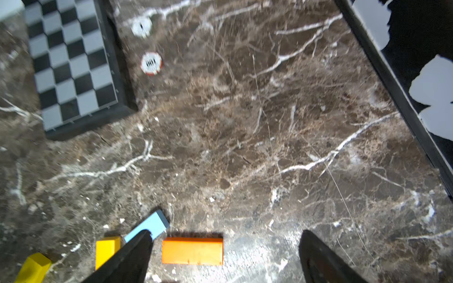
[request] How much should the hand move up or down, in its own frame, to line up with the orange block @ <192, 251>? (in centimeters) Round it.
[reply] 14 centimetres down.
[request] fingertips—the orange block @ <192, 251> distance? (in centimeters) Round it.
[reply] 17 centimetres.
